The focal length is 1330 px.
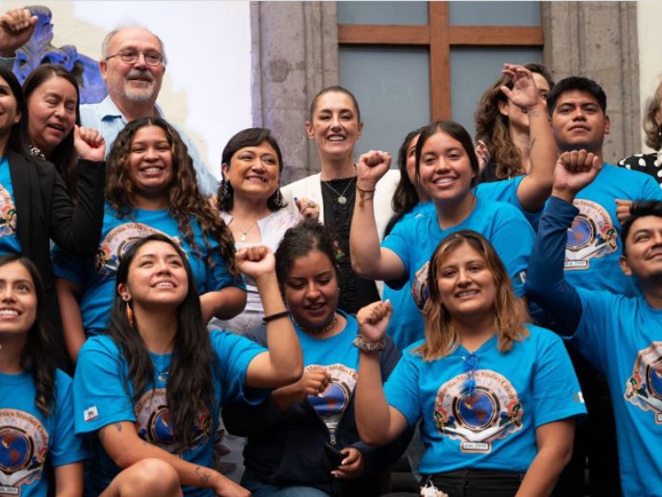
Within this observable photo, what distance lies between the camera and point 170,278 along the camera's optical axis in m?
4.52

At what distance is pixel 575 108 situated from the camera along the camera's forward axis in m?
5.33

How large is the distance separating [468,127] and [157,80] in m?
2.76

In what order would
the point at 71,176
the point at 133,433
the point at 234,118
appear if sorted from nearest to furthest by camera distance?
the point at 133,433
the point at 71,176
the point at 234,118

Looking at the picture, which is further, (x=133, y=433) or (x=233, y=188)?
(x=233, y=188)

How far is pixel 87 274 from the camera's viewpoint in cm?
490

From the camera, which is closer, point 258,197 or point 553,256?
point 553,256

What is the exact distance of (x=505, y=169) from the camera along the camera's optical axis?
19.0ft

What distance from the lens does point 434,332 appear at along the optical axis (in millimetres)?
4623

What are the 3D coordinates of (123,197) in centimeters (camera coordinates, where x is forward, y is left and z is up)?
(501, 78, 19)

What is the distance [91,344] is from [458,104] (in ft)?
14.2

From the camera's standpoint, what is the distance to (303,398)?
4653 millimetres

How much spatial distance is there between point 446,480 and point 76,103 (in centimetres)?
223

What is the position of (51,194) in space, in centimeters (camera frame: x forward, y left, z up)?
(486, 102, 20)

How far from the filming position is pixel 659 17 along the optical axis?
8.12 meters

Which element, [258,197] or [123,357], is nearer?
[123,357]

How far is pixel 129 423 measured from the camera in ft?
14.1

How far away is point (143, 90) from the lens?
5830 millimetres

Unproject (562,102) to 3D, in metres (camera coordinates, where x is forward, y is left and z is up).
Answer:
(5.36, -0.93, 0.59)

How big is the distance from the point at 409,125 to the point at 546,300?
373cm

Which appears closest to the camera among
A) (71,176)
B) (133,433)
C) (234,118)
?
(133,433)

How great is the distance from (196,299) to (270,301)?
0.30 meters

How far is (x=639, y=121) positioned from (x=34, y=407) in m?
4.83
